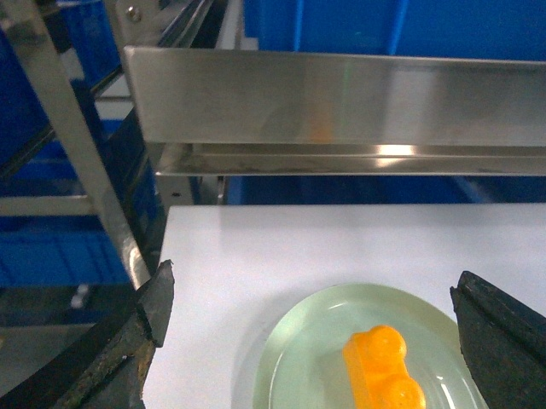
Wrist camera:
Suppose the arm on whichever side of the frame is closer handles the orange-yellow block at 381,383. Is that the left-side arm? Return JSON. Answer: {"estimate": "no"}
Is a small rightward camera yaw a good way to centre the orange-yellow block at 381,383? Return JSON. Answer: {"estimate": "yes"}
